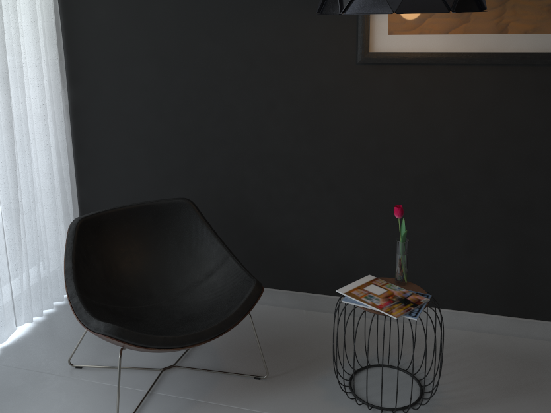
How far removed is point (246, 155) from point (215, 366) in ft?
3.44

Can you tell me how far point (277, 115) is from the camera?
2.93 meters

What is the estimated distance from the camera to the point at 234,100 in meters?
2.96

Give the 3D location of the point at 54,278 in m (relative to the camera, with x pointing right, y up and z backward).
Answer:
(-1.23, -0.40, -3.27)

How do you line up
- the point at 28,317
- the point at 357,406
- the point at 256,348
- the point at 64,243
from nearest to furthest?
1. the point at 357,406
2. the point at 256,348
3. the point at 28,317
4. the point at 64,243

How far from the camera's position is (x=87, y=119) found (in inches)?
127

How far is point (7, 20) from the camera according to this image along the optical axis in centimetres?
269

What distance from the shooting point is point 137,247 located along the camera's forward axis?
281 centimetres

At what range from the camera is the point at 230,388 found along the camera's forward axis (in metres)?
2.60

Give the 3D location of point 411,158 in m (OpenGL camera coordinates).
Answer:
(0.66, 0.24, -2.82)

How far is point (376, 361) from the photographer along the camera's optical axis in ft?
9.14

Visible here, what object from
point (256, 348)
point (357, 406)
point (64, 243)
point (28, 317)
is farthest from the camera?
point (64, 243)

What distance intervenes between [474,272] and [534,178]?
0.55 m

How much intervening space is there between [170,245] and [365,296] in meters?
1.00

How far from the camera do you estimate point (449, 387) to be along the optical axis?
2.60 meters

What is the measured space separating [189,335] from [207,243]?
0.64 m

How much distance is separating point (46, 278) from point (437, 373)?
6.72 ft

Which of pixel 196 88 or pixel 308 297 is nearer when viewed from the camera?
pixel 196 88

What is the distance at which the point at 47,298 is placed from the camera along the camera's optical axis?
321 cm

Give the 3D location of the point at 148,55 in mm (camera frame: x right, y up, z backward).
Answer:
(-667, 798, -3003)

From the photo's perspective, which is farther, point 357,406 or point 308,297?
point 308,297

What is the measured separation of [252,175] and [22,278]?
4.19 feet
